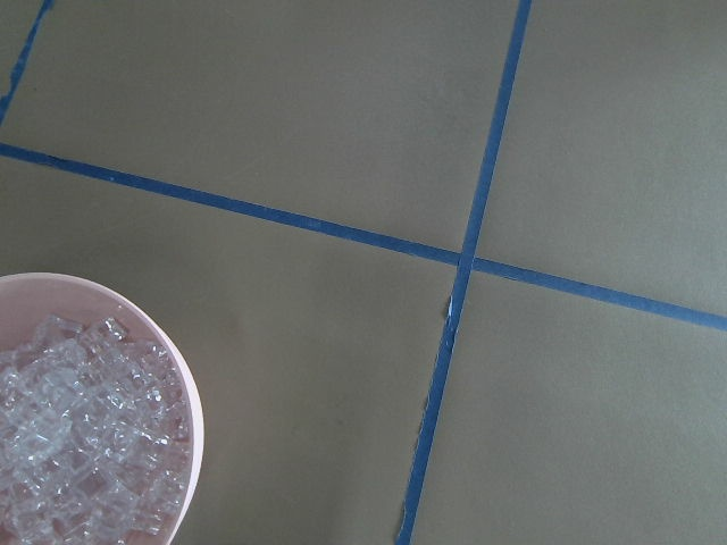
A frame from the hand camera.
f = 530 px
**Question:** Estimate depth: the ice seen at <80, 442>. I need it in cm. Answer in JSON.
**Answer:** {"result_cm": 33}

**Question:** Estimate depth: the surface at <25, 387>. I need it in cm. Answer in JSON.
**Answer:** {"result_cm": 34}

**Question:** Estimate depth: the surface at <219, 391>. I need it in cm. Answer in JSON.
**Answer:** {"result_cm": 39}

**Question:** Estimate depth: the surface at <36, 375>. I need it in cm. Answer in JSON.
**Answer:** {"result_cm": 34}

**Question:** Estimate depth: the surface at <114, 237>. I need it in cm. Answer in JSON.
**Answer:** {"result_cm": 41}

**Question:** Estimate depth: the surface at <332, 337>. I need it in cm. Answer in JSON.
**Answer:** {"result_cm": 39}

